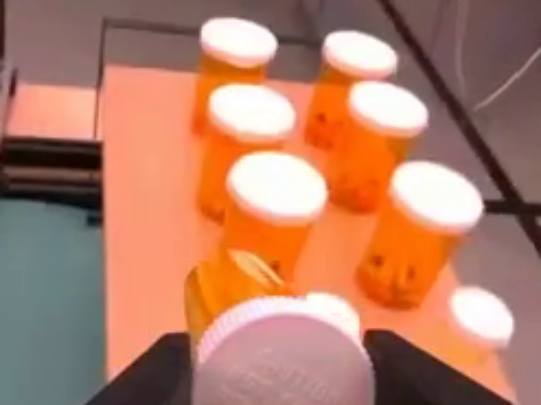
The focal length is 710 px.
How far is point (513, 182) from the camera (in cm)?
238.8
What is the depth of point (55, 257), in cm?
55.1
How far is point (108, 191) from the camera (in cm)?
40.3
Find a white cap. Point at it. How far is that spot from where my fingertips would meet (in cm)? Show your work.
Where the fingertips would meet: pixel (273, 357), depth ≈ 10.9 cm
White cap: pixel (277, 187), depth ≈ 32.8 cm
Forward = object depth - fingertip depth = 32.8 - 10.9 = 21.9 cm
Right of the fingertips ≈ 2.3 cm
Down from the fingertips ≈ -4.2 cm
Total distance = sqrt(forward^2 + right^2 + down^2) = sqrt(21.9^2 + 2.3^2 + (-4.2)^2) = 22.4 cm
